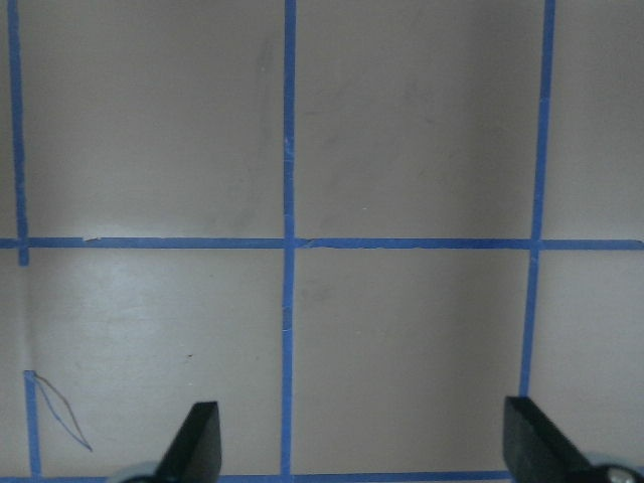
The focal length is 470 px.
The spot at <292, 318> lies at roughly 45 centimetres from the camera.
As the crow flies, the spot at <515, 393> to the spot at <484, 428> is 5 centimetres.
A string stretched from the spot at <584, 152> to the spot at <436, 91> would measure 15 centimetres.
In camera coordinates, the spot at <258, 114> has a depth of 43 centimetres.
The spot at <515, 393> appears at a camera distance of 47 centimetres.
